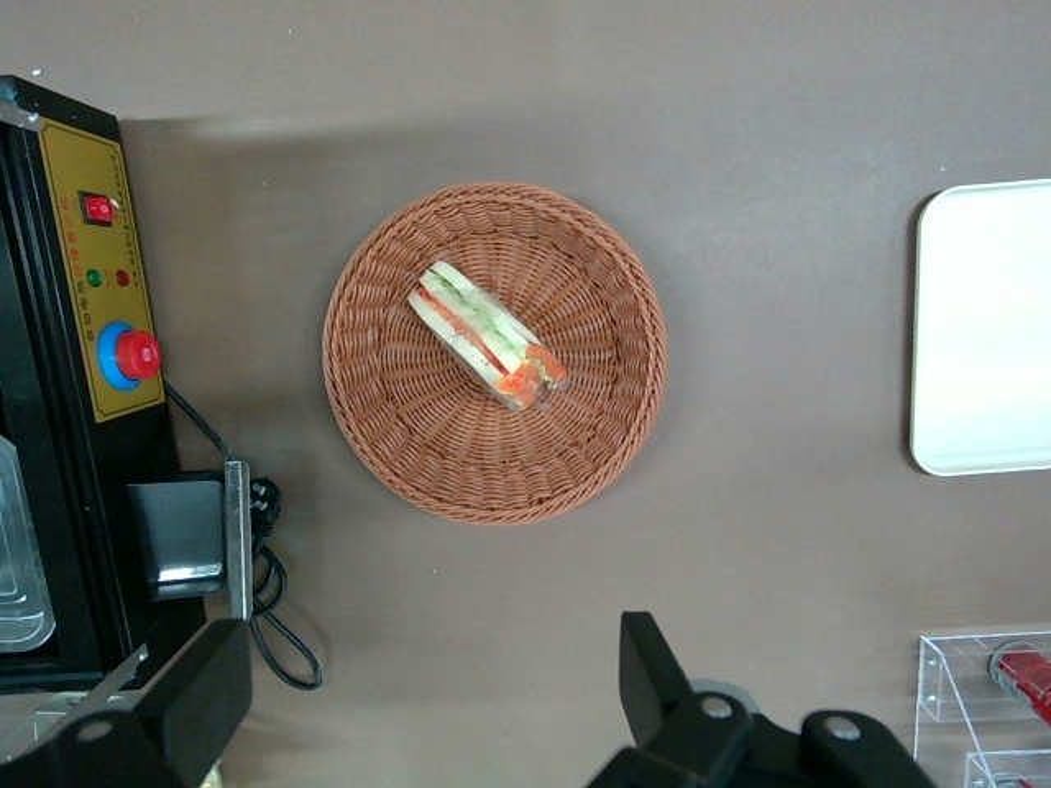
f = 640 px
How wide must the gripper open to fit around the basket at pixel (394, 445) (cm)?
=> 29.3 centimeters
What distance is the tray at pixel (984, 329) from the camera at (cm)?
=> 58.2 centimeters
